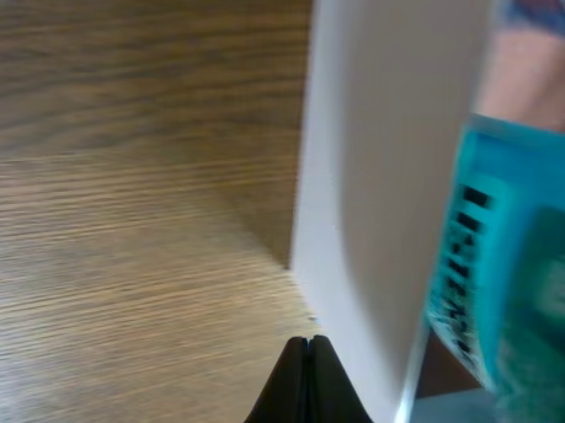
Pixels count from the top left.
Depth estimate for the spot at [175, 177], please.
154 mm

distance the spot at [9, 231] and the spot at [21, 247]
7 mm

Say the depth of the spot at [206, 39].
140 mm

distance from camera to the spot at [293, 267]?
180 mm

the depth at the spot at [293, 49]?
148 mm

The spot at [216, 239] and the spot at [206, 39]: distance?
75 mm

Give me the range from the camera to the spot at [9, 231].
146 mm

